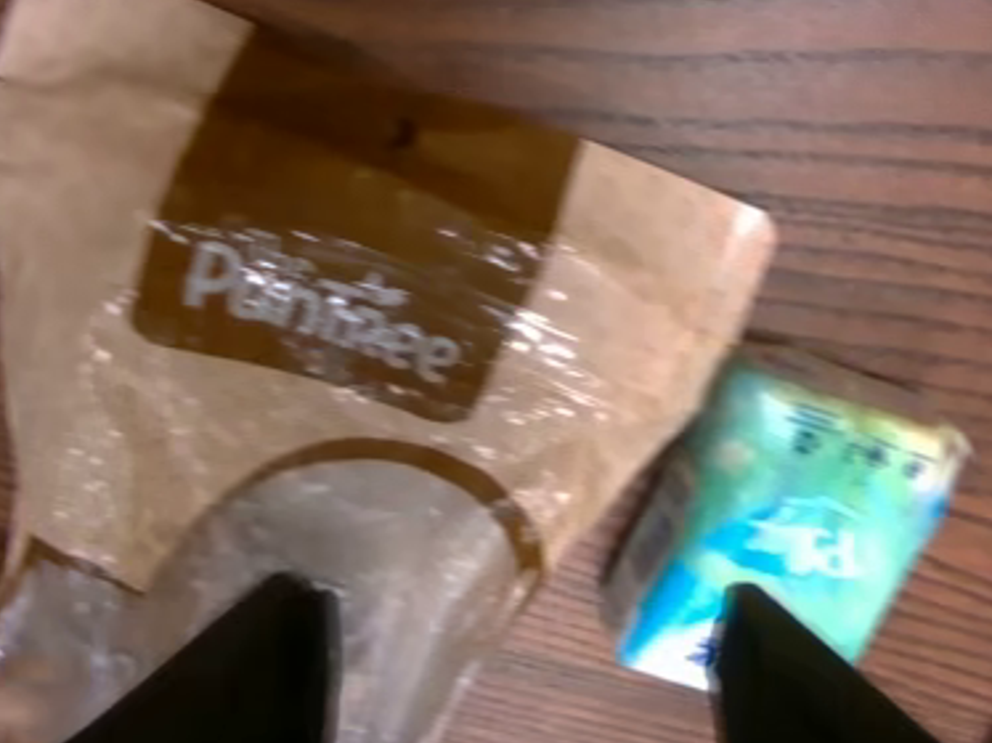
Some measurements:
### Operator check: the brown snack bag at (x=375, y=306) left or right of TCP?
left

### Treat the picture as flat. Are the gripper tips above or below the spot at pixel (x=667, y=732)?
above

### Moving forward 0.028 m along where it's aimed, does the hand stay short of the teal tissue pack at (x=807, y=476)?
yes

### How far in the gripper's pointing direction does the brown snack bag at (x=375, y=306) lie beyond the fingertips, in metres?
0.081 m

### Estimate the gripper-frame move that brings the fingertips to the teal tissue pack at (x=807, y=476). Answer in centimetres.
5.9 cm right, 3.2 cm down and 7.0 cm forward

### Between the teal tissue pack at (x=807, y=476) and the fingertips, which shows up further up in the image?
the teal tissue pack at (x=807, y=476)

